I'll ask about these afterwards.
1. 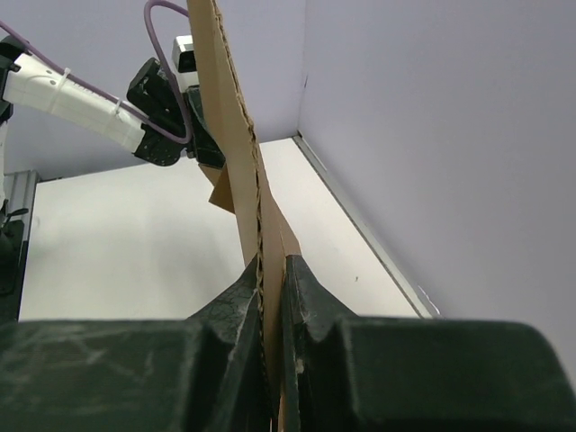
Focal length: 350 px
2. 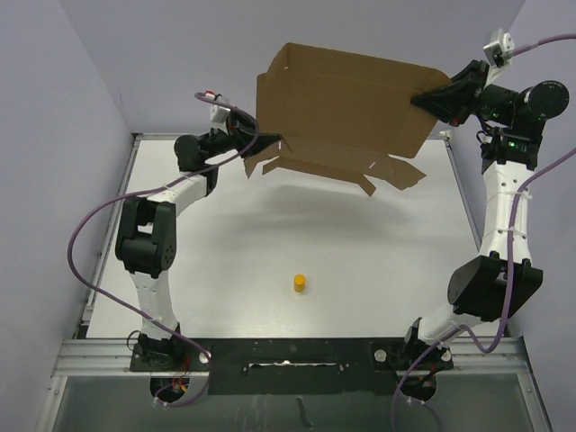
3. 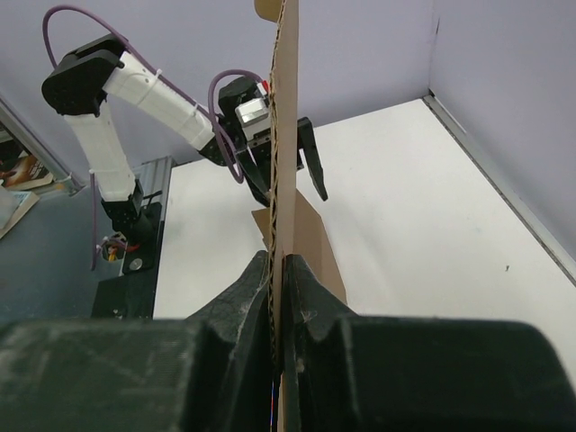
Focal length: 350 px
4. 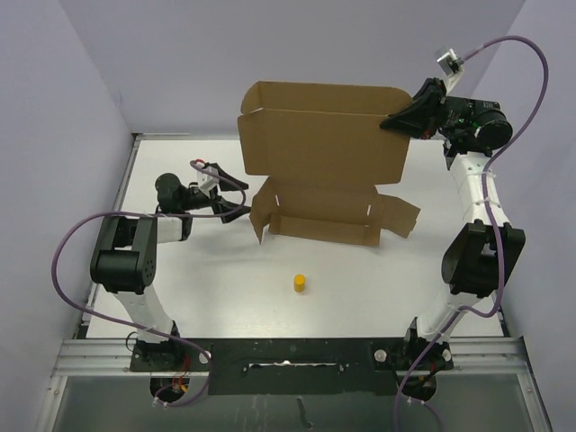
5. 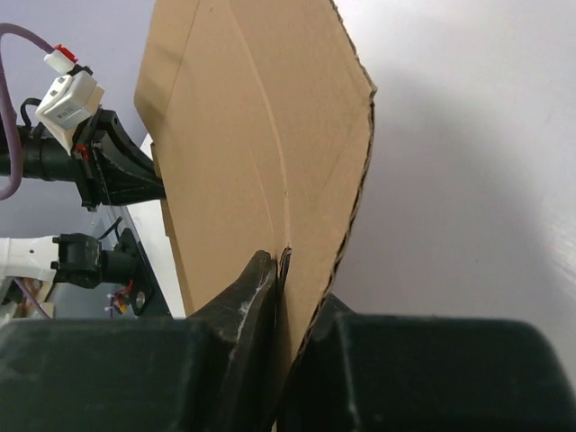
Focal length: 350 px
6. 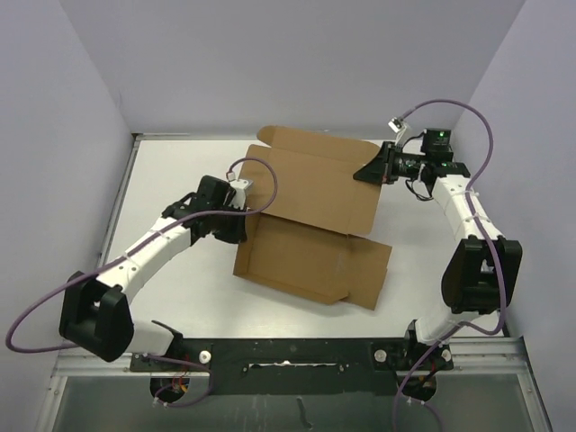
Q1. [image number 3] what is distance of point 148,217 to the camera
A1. Roughly 84.9cm.

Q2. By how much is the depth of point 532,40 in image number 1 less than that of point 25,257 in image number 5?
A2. 15.2cm.

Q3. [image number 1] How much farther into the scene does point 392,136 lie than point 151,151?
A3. Roughly 15.1cm.

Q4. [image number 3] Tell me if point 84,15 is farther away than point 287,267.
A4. Yep.

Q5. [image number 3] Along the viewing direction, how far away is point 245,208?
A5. Roughly 80.1cm.

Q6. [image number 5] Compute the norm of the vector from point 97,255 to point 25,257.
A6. Roughly 10.7cm.

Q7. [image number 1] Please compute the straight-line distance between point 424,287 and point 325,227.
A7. Roughly 25.1cm.

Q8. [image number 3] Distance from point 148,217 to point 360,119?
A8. Roughly 58.9cm.

